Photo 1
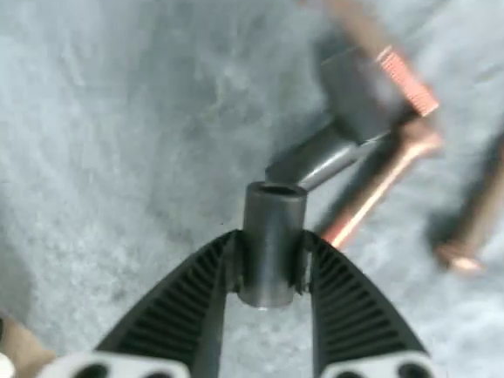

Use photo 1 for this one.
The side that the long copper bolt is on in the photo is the right.
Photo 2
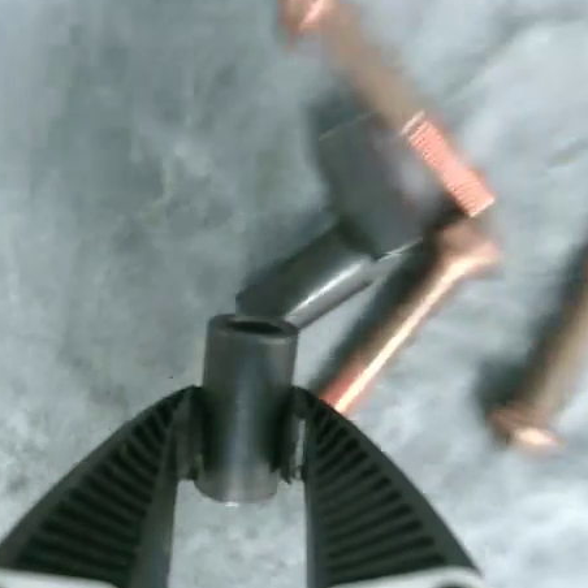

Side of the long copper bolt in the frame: right.
